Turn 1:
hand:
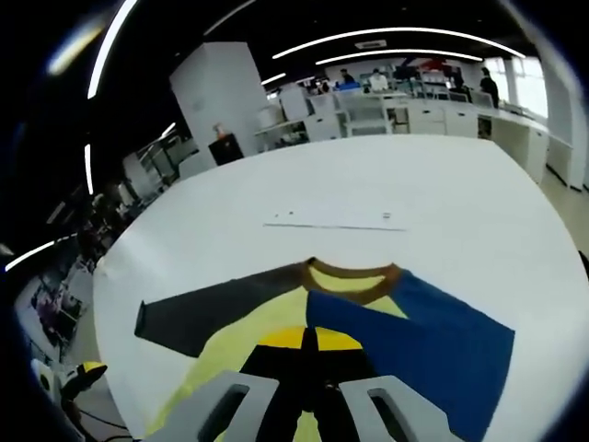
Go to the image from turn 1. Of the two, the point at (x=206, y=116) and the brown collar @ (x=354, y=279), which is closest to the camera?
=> the brown collar @ (x=354, y=279)
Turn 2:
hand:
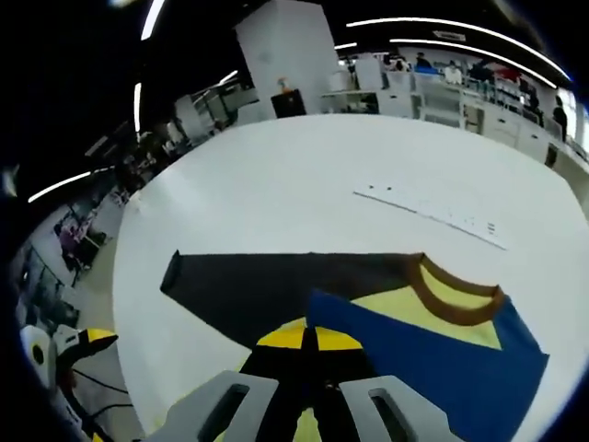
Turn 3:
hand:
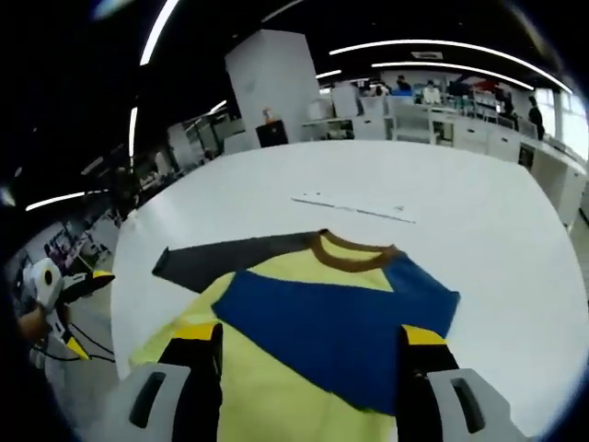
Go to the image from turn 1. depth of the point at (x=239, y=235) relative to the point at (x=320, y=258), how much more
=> 0.111 m
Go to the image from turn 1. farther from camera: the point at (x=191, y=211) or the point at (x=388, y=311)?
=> the point at (x=191, y=211)
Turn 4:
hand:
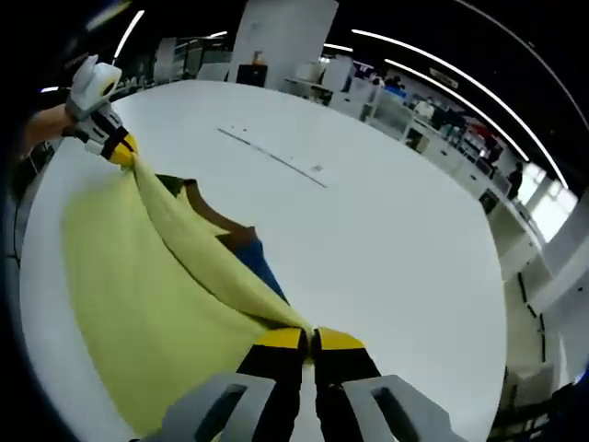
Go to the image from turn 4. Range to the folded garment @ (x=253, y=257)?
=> 0.176 m
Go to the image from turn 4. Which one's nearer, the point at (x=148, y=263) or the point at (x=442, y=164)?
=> the point at (x=148, y=263)
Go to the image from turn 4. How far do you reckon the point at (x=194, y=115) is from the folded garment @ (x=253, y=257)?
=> 0.508 m
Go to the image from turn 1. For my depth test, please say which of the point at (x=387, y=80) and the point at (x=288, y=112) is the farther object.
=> the point at (x=387, y=80)
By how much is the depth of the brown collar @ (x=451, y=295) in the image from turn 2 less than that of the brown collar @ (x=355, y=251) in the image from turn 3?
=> 0.120 m
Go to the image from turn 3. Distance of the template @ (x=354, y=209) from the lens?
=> 0.383 m
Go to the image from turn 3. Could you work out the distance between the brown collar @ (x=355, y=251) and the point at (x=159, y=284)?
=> 0.416 m
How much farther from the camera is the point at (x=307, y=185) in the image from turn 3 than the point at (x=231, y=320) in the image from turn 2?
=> 0.305 m
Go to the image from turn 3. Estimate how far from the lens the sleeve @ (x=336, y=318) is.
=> 0.206 m
